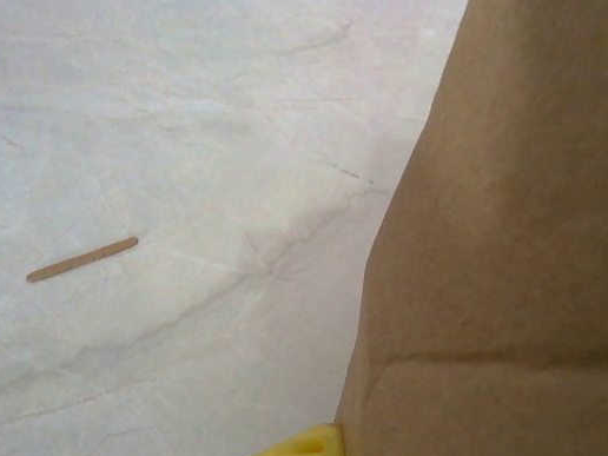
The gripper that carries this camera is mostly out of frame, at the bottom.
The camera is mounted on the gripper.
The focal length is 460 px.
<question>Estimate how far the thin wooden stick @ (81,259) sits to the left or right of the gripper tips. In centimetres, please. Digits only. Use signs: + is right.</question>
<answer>-10.6</answer>
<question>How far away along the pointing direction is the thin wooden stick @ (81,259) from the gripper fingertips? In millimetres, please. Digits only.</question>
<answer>93</answer>
